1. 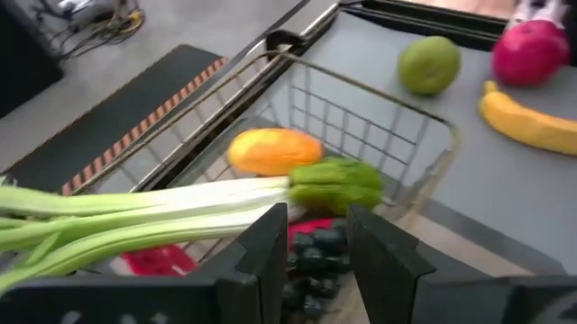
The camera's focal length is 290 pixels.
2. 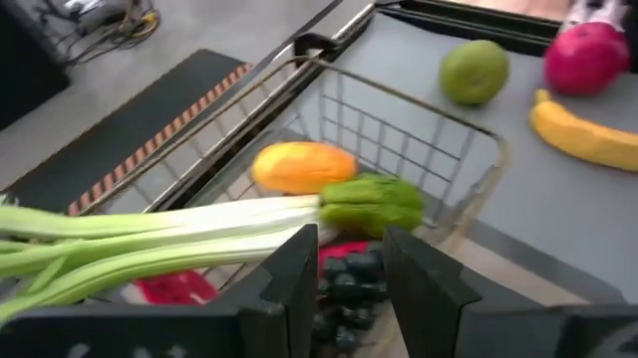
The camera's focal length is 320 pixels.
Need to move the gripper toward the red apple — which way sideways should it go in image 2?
Right

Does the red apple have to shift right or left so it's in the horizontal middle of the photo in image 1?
Left

